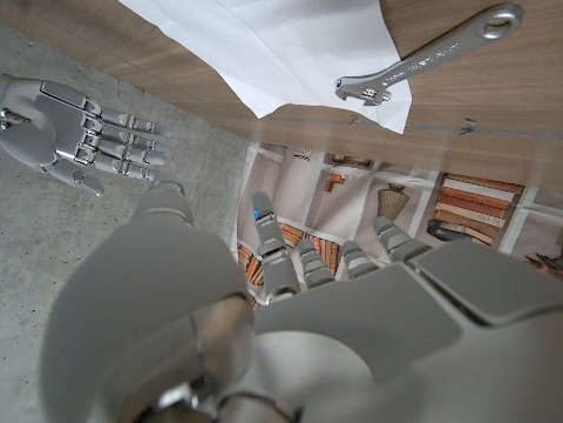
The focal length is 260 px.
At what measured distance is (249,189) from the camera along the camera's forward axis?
107.4 cm

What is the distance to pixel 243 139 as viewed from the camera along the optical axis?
1.067 metres

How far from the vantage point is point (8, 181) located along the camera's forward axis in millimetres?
614

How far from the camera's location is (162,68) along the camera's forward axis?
0.509 m

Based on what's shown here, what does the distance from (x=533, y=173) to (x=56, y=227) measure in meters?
1.060

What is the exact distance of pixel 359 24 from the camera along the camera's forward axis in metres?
0.223

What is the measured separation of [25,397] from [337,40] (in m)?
1.130

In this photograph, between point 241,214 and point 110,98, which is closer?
point 110,98

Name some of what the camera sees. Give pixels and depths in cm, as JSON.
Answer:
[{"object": "combination wrench", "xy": [429, 54], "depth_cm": 22.6}]

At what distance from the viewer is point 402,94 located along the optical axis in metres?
0.310

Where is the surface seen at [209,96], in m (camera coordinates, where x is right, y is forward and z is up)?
(-0.169, 0.612, 0.245)

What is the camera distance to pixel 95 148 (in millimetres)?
361

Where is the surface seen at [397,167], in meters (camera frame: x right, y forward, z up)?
(0.299, 0.684, 0.104)

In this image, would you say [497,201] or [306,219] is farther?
[306,219]

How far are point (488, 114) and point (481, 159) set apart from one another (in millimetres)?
180

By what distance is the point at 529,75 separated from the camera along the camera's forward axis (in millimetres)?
221

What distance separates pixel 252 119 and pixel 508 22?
0.567 metres

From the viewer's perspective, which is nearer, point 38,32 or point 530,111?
point 530,111
